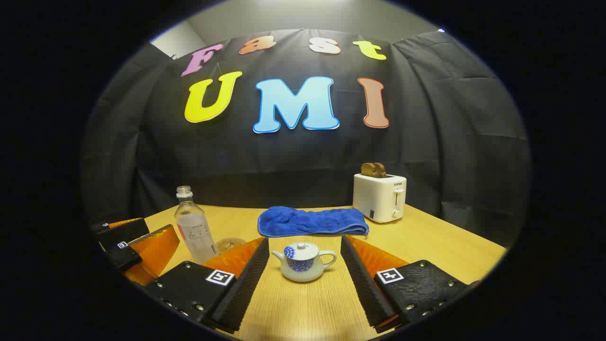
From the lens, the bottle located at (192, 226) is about 7.2 inches away.
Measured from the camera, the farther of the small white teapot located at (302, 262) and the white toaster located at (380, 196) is the white toaster.
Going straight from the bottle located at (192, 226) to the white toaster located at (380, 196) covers 19.1 inches.
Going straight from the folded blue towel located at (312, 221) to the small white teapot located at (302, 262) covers 10.0 inches.
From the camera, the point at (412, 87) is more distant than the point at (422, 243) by 12.5 inches.
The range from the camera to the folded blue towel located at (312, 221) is 17.7 inches.
